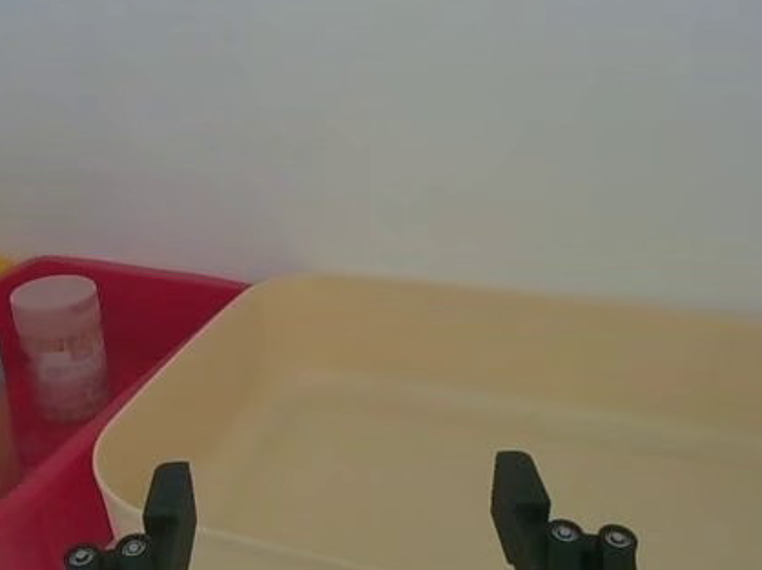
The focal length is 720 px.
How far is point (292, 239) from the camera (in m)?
0.47
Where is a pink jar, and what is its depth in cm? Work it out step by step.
Location: (53, 306)
Endpoints: (50, 278), (74, 420)
Size in the image = √((74 − 50)² + (420 − 278)²) = 144 px
Actual size ≈ 8.7 cm
Depth = focal length × actual size / size in the image = 720 × 8.7 / 144 = 43.5 cm
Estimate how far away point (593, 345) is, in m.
0.43
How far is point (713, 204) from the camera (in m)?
0.39
